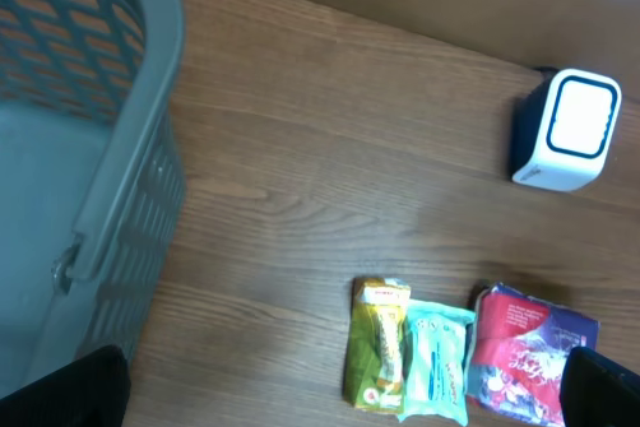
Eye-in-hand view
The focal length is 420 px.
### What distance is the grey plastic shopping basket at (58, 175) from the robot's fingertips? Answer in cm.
Roughly 44.5 cm.

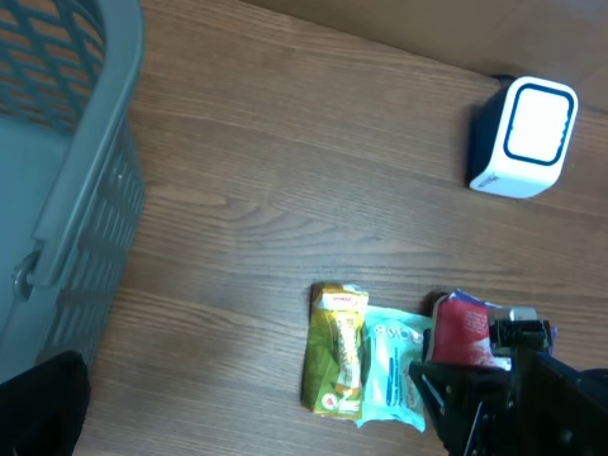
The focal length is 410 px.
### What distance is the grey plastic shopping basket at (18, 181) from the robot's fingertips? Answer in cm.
Roughly 44.6 cm.

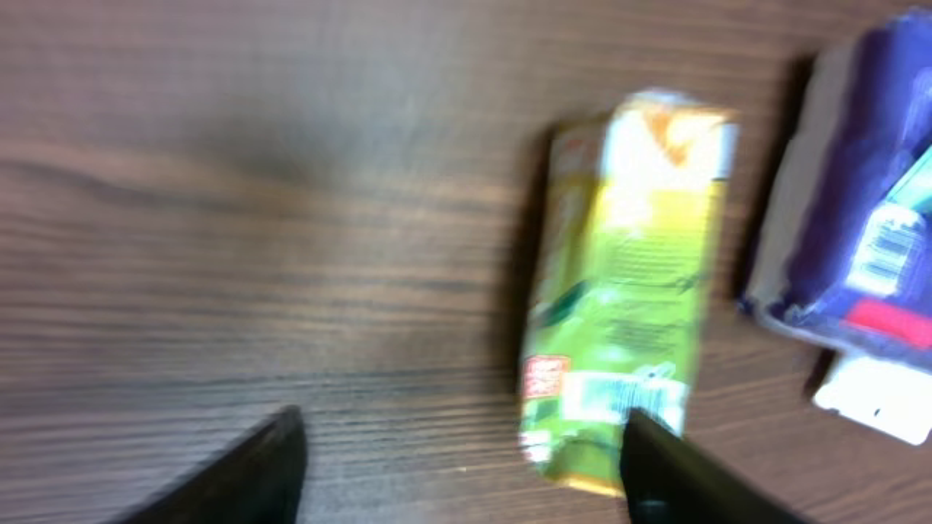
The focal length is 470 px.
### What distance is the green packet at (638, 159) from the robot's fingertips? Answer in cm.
Roughly 9.5 cm.

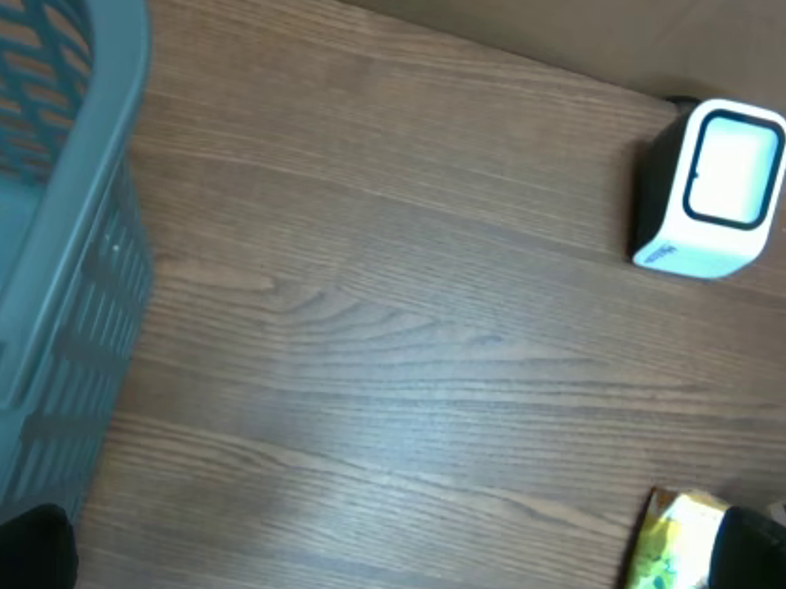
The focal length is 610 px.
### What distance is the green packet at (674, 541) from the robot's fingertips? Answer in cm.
Roughly 43.4 cm.

